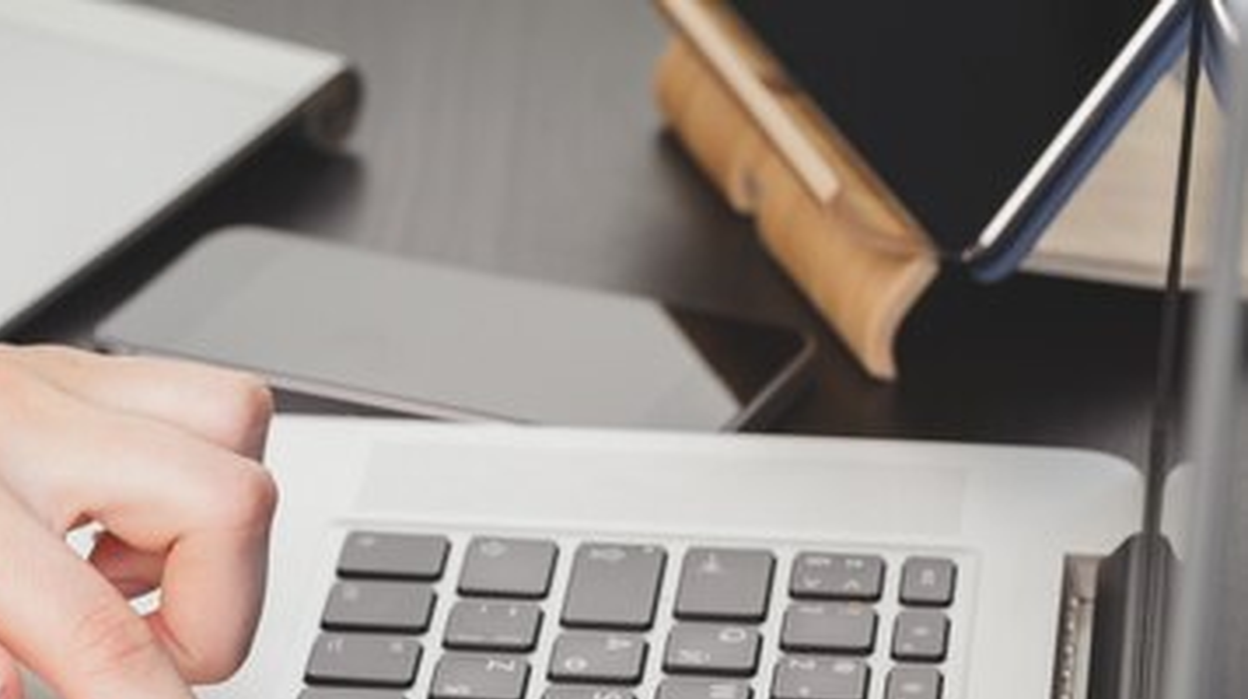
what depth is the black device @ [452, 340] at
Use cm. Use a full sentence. Seen from the camera, the black device @ [452, 340] lies at a depth of 117.3 cm.
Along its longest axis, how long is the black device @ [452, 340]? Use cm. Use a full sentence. Tip to tip, the black device @ [452, 340] measures about 15.3 cm.
